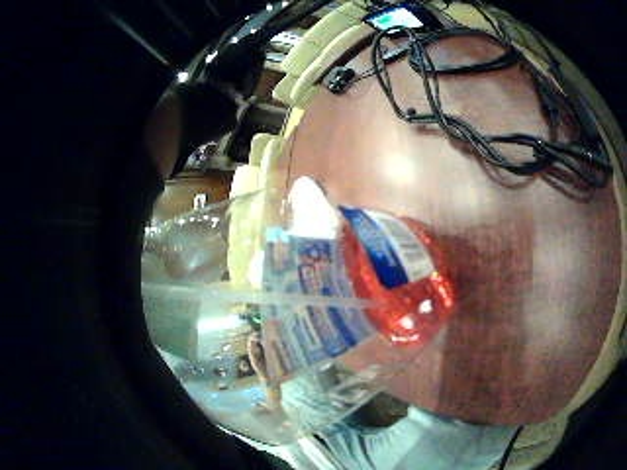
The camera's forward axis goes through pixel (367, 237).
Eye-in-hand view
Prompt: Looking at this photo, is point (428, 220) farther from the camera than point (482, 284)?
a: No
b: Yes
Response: b

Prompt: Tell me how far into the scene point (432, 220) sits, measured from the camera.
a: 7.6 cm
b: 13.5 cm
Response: b

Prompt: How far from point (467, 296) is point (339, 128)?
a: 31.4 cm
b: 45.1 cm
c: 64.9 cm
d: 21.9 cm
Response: a

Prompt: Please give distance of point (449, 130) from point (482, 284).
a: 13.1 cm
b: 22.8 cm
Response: a

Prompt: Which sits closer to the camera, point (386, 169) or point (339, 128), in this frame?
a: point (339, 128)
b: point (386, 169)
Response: b

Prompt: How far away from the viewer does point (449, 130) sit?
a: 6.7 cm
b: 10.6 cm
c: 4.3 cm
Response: b

